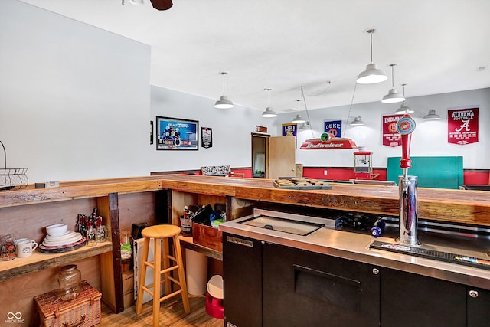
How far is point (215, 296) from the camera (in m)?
2.04
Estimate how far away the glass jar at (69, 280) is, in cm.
196.8
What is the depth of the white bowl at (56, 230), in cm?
184.8
